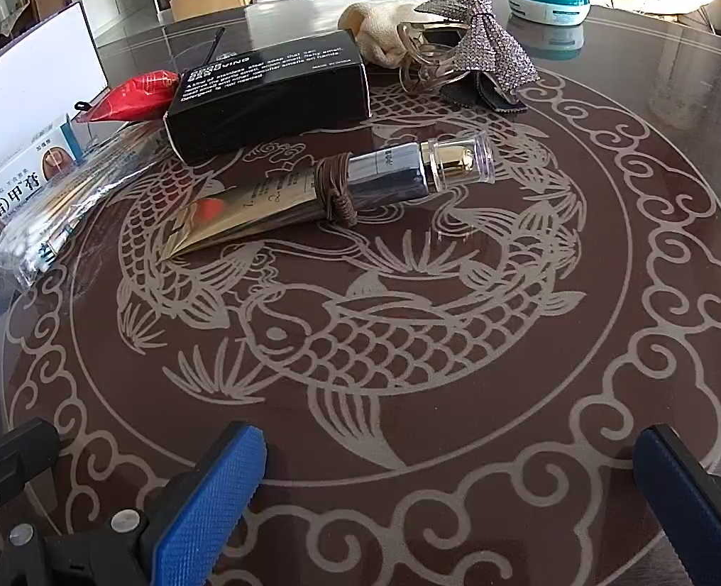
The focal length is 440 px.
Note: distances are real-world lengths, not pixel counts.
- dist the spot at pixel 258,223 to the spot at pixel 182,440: 82 millimetres
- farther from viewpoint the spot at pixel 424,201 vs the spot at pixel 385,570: the spot at pixel 424,201
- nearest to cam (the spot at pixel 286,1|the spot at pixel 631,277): the spot at pixel 631,277
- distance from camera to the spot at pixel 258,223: 161 millimetres
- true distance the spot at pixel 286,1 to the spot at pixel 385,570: 531 millimetres
